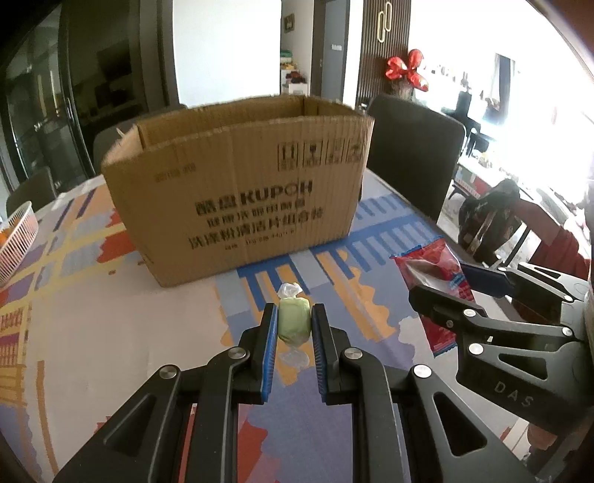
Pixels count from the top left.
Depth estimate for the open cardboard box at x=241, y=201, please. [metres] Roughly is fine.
0.18
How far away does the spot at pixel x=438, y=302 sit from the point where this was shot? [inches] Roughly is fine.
4
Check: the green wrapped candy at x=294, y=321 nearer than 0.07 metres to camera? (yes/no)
no
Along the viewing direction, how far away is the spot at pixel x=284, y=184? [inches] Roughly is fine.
7
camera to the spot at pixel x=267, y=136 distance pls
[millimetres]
150
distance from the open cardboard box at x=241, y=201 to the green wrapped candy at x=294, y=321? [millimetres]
112
